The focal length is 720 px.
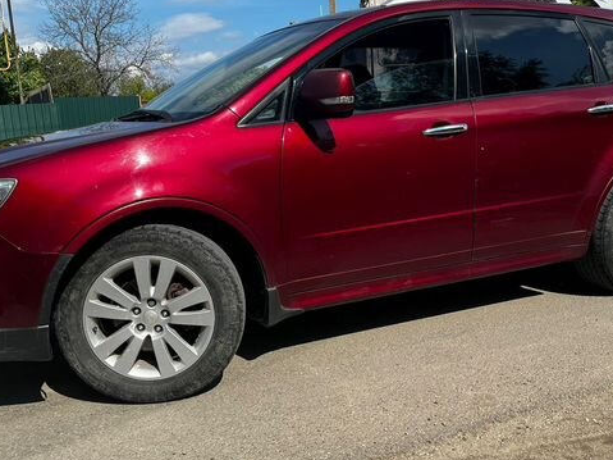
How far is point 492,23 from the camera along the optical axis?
4131 mm

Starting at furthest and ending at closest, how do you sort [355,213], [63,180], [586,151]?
[586,151] → [355,213] → [63,180]

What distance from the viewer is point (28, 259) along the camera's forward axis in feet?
9.96

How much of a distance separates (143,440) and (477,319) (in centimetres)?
223

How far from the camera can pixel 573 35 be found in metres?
4.44

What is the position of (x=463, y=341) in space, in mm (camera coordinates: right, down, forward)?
(882, 623, 3971)

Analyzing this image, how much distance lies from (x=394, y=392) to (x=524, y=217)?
1439mm

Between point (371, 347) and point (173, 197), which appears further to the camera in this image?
point (371, 347)

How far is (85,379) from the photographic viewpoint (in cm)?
323

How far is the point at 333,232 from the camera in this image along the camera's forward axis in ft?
11.8

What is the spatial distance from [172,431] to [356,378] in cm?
95

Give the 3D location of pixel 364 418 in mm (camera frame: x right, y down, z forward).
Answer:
(249, 813, 3066)

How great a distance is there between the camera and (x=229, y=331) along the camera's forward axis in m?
3.36

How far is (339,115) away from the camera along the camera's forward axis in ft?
11.8

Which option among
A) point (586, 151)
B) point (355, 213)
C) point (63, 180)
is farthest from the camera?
point (586, 151)

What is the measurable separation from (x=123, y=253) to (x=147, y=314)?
30 centimetres

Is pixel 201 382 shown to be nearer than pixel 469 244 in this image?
Yes

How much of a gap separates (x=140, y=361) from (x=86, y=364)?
0.24m

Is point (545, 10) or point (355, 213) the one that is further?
point (545, 10)

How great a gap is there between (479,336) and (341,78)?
1.69 m

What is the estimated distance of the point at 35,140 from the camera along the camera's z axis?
3639 millimetres

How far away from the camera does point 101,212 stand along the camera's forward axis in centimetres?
311

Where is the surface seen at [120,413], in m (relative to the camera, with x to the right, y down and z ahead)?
(-0.84, 0.83, 3.25)
